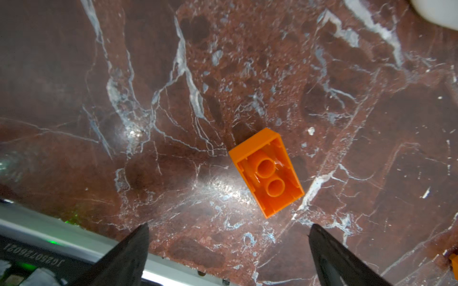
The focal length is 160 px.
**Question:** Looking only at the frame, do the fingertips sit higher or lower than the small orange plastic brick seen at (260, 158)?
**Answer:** lower

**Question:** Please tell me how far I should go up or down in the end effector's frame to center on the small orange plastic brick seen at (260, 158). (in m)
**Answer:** up 0.035 m

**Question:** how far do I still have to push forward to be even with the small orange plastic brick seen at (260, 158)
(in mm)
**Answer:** 22 mm

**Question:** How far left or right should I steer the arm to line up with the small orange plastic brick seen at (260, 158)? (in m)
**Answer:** right 0.021 m

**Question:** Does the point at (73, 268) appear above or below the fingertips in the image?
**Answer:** below

